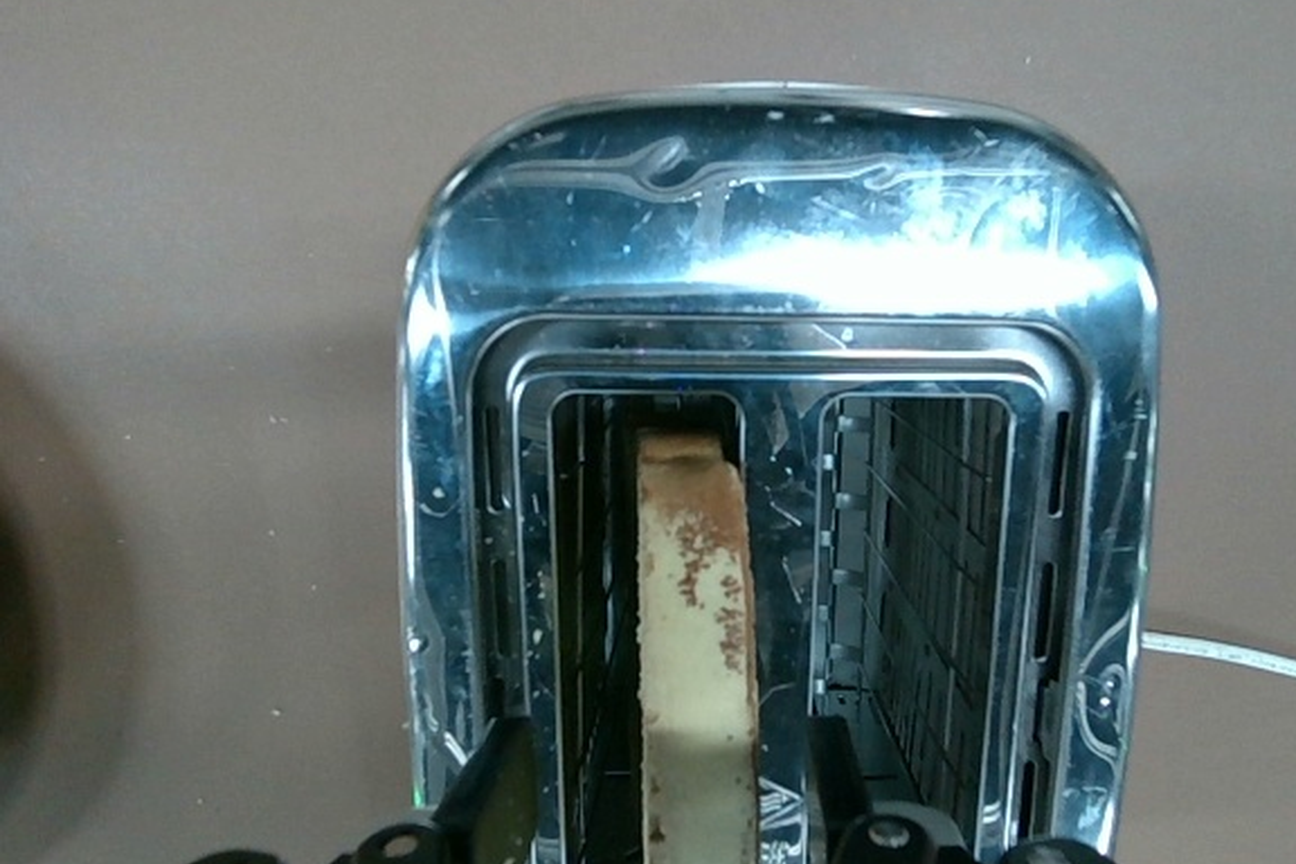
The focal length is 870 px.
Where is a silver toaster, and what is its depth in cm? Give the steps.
Location: (887, 291)
Edges: (403, 530), (1146, 530)
Span in pixels = 1146 − 403 = 743 px
Actual span ≈ 14.7 cm
Distance from the camera = focal length × actual span / span in pixels = 870 × 14.7 / 743 = 17.2 cm
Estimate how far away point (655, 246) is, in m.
0.16
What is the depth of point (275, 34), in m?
0.32
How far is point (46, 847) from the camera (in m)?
0.38
